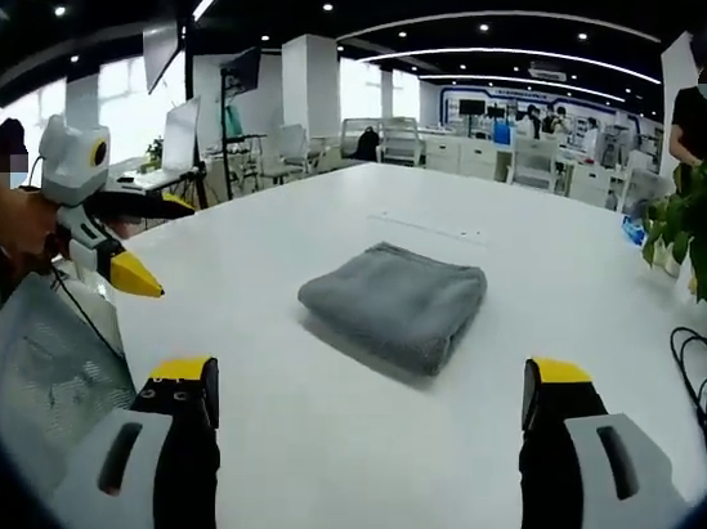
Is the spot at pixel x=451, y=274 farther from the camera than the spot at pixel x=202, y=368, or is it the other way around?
the spot at pixel x=451, y=274

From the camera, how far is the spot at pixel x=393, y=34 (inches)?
roughly 148.5 inches

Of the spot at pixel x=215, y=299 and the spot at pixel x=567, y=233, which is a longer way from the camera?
the spot at pixel x=567, y=233

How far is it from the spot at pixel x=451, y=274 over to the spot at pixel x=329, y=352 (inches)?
roughly 6.9 inches

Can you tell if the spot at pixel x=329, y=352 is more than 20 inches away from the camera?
no

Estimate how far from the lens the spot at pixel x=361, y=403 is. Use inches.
roughly 8.8 inches

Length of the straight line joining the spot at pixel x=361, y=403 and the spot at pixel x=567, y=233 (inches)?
roughly 23.9 inches

